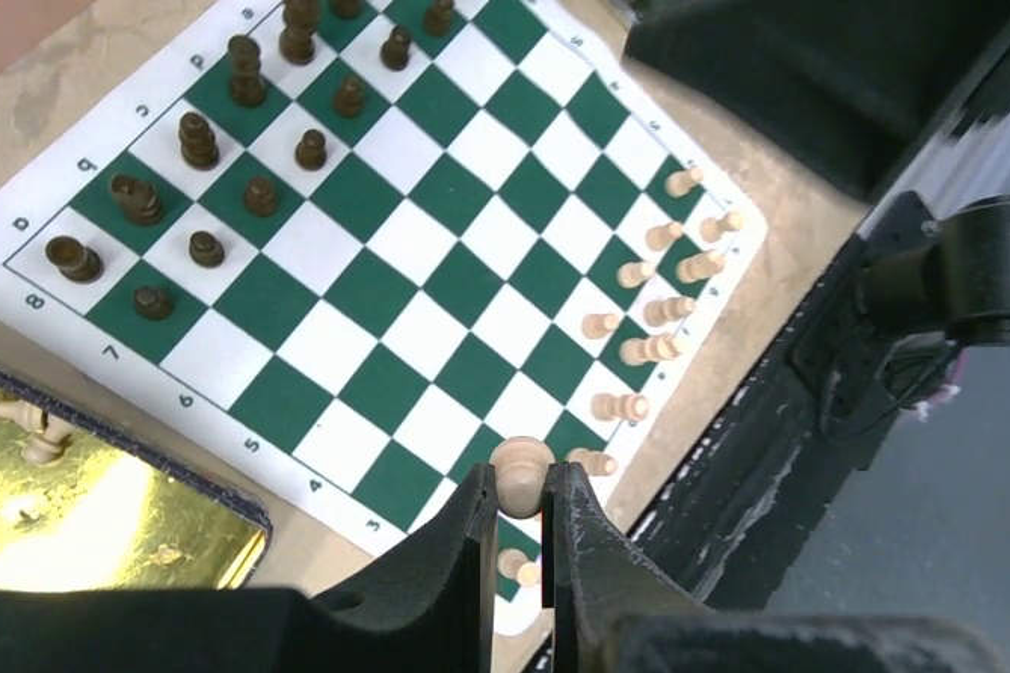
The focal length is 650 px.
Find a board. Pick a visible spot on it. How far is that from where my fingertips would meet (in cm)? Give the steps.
Where the fingertips would meet: pixel (534, 478), depth: about 14.8 cm
Board: pixel (373, 346), depth: about 34.6 cm
Ahead = object depth - fingertip depth = 34.6 - 14.8 = 19.8 cm
Right of the fingertips: about -9.6 cm
Down from the fingertips: about -3.7 cm
Distance = sqrt(ahead^2 + right^2 + down^2) = sqrt(19.8^2 + (-9.6)^2 + (-3.7)^2) = 22.3 cm
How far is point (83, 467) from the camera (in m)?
0.287
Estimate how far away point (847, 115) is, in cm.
16.3
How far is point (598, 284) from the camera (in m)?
0.408
